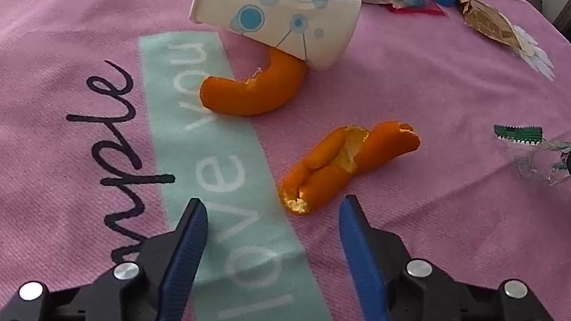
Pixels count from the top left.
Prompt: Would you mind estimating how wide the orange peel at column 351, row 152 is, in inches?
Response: 0.8

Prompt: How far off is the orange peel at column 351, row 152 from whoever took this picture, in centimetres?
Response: 14.4

